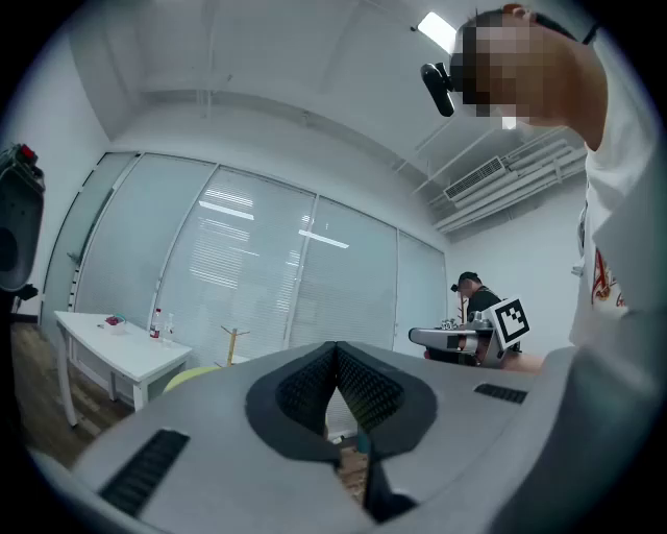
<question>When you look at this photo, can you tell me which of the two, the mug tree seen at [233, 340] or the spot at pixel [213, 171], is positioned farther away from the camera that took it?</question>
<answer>It would be the spot at pixel [213, 171].</answer>
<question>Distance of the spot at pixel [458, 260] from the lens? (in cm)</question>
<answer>221.0 cm.</answer>
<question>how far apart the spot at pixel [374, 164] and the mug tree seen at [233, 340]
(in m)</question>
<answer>The distance is about 2.653 m.</answer>
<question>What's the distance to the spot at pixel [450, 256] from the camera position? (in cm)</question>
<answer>I'd say 235.0 cm.</answer>
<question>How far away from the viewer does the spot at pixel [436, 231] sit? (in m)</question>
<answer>Estimated at 2.338 m.</answer>
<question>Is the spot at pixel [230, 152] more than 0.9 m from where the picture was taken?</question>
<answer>yes</answer>
